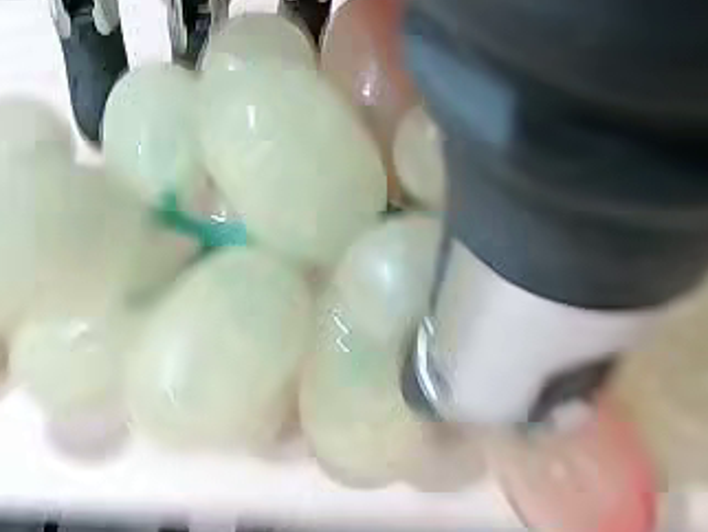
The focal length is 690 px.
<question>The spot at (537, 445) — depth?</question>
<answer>Maybe 10.2 centimetres.</answer>
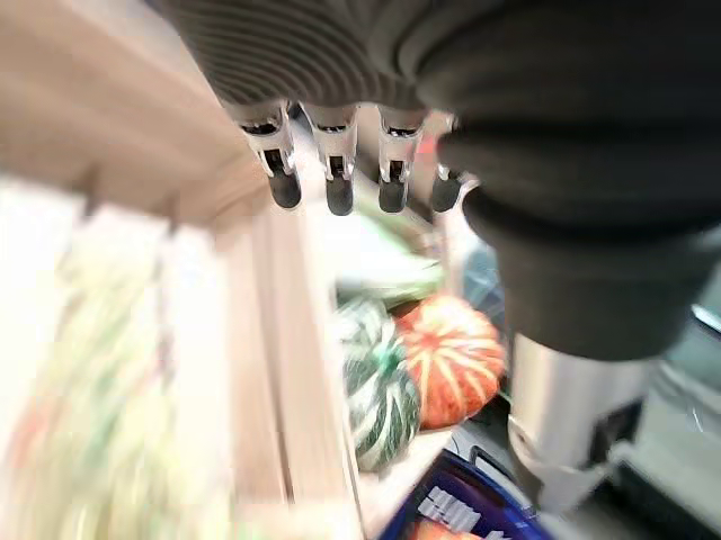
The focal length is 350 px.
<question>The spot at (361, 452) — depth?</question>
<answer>Maybe 38.5 centimetres.</answer>
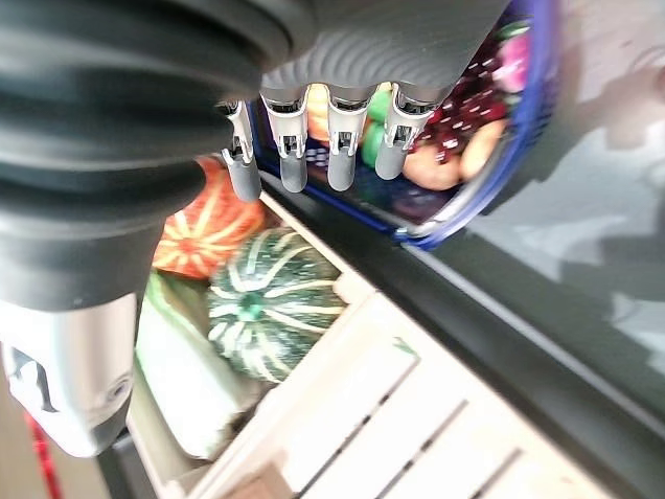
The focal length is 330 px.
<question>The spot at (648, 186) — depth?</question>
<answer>Maybe 58.3 centimetres.</answer>
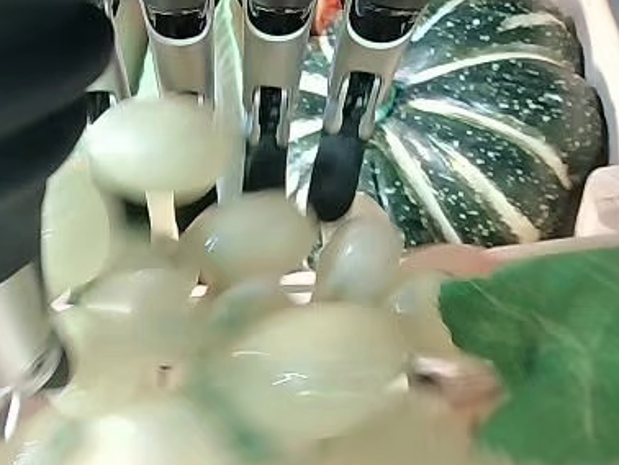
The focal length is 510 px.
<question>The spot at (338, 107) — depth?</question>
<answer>Maybe 13.1 centimetres.</answer>
